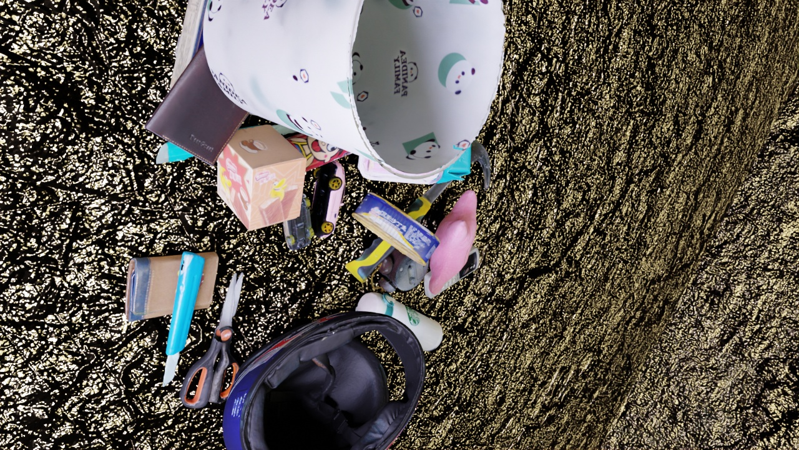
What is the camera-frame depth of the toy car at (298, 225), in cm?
85.8
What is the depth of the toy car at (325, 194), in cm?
87.3
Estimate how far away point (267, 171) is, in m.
0.706
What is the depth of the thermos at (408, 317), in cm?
110.5
